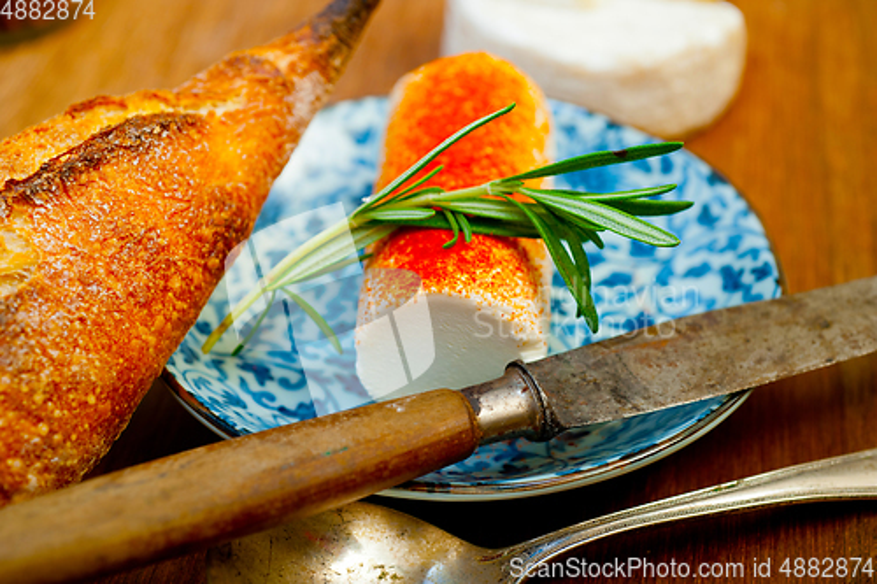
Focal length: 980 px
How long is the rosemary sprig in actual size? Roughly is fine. Roughly 0.11 metres
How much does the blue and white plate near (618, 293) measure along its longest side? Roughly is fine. Roughly 0.15 metres
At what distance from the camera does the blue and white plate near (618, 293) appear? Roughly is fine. Roughly 0.26 metres
